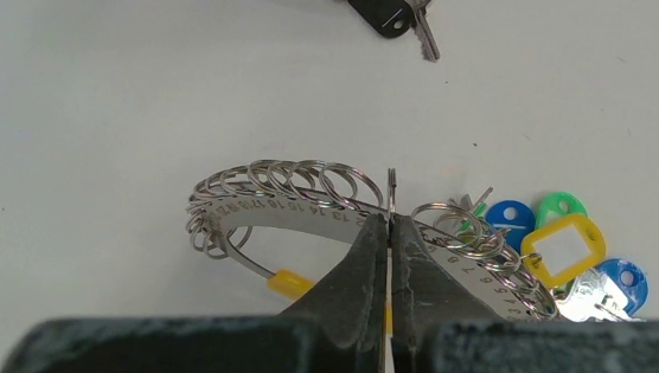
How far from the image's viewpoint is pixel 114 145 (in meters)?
0.31

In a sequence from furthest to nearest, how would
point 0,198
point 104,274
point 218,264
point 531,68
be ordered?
point 0,198 > point 104,274 > point 218,264 > point 531,68

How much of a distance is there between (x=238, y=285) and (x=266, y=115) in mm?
90

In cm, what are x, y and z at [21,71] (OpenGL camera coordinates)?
(-19.9, 7.6, -35.9)

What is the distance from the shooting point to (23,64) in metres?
0.36

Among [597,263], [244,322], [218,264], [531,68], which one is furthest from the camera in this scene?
[218,264]

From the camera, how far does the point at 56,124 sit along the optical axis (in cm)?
33.3

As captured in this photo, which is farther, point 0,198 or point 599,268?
point 0,198

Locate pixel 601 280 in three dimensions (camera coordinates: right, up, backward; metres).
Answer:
(0.108, -0.037, -0.192)

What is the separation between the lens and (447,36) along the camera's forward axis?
254mm

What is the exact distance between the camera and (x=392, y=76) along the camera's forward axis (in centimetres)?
25.9

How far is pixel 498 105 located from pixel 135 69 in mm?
219

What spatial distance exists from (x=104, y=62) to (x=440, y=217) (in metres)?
0.24

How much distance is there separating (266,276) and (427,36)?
14.4 centimetres

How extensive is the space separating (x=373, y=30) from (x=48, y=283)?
0.22m

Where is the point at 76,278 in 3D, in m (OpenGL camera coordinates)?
(-0.133, -0.049, -0.293)

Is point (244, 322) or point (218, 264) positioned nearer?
point (244, 322)

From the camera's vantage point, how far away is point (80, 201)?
30.8 centimetres

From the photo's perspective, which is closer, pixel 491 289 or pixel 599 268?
pixel 491 289

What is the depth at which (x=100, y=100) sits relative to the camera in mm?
327

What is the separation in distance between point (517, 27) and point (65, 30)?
29.0 centimetres

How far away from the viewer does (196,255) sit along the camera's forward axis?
27.0cm

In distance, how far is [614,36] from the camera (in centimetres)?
22.2
